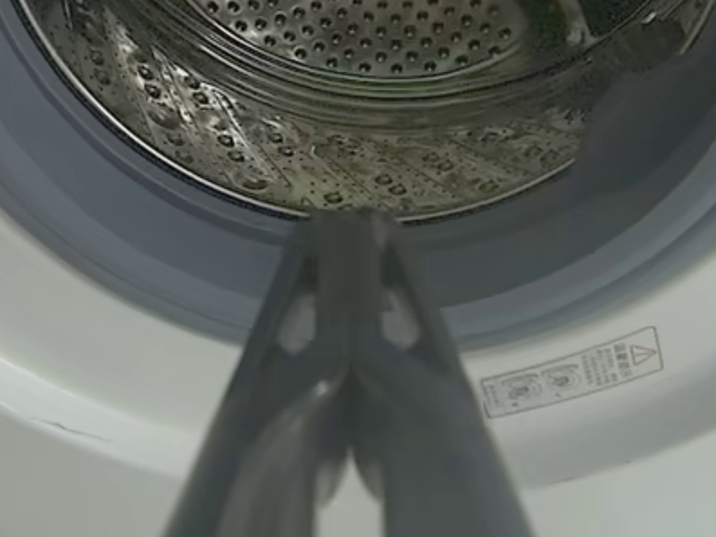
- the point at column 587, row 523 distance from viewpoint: 42.9 centimeters.
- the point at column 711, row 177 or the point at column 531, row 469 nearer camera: The point at column 711, row 177.
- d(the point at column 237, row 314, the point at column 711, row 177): 20.1 centimeters.
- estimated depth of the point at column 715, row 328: 37.3 centimeters.
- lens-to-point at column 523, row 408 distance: 41.4 centimeters.
